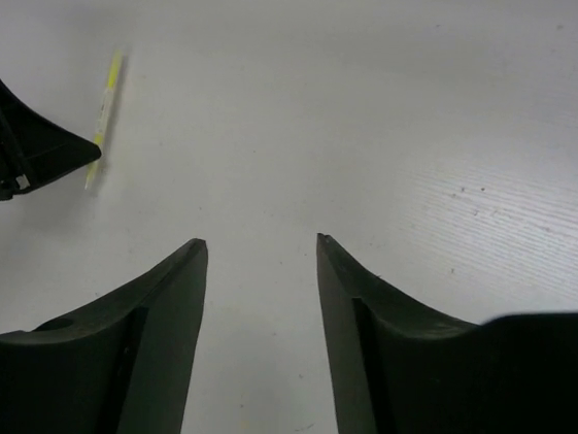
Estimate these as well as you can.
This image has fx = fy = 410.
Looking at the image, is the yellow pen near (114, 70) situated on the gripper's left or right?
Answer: Left, no doubt.
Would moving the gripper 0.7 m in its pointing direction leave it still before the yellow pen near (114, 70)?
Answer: no
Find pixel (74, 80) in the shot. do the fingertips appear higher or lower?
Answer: The fingertips are lower in the shot.
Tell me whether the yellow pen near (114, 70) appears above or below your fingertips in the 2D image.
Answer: The yellow pen near (114, 70) appears above the fingertips in the 2D image.
